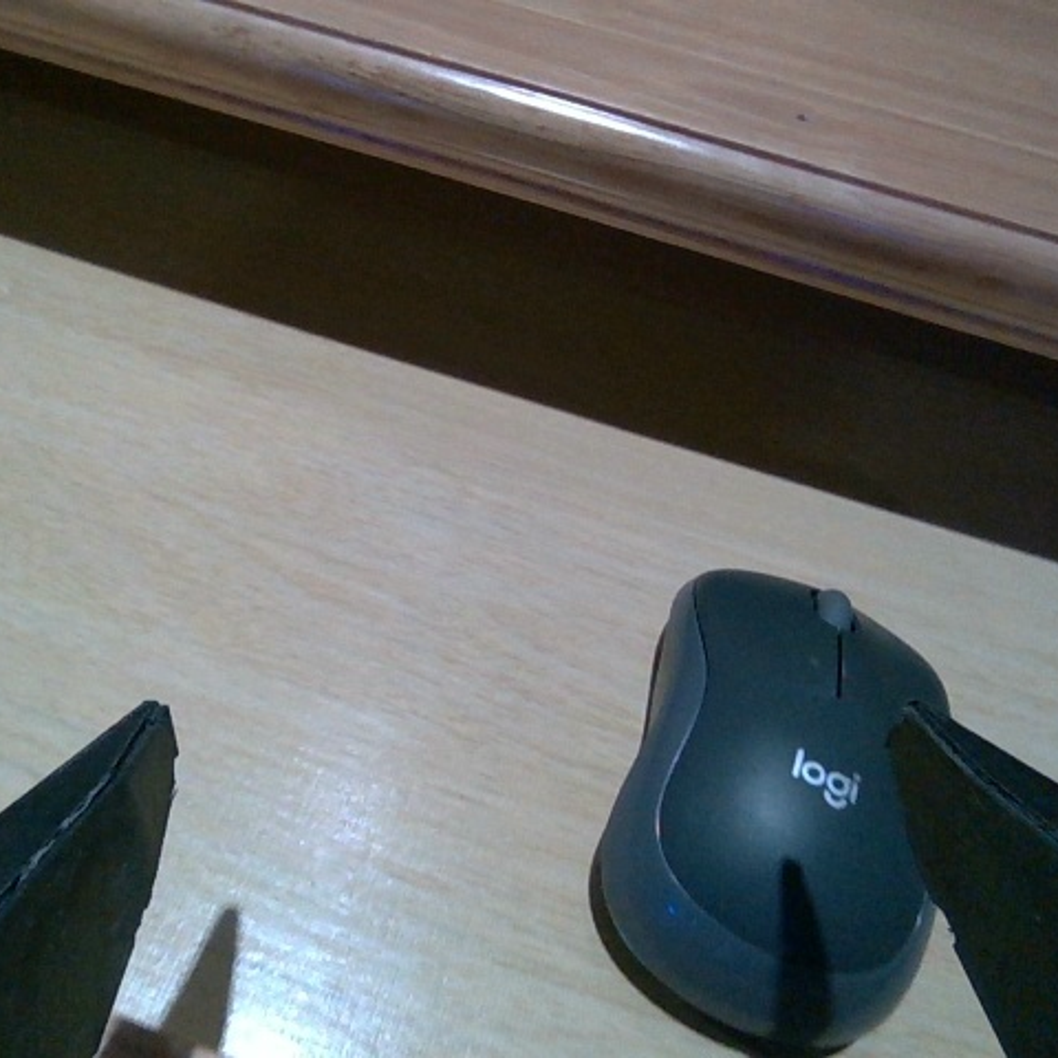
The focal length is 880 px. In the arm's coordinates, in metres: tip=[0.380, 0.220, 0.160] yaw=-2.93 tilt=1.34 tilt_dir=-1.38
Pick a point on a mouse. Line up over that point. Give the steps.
Mouse: at (781, 805)
Where the gripper would land: (440, 977)
Offset right in the picture ≈ 0.052 m
Offset up in the picture ≈ 0.018 m
Picture right, in the arm's axes = (cos(yaw), sin(yaw)) = (cos(-2.93), sin(-2.93)) = (-0.978, -0.210)
Picture up, in the arm's axes = (-sin(yaw), cos(yaw)) = (0.210, -0.978)
Move = offset right * picture right + offset up * picture up = 0.052 * (-0.978, -0.210) + 0.018 * (0.210, -0.978) = (-0.047, -0.029) m
Target = tip + move = (0.380, 0.220) + (-0.047, -0.029) = (0.333, 0.191) m
Length of the move = sqrt((-0.047)^2 + (-0.029)^2) = 0.055 m
Already lined up (within 0.02 m)? 0.055 >= 0.02, so no
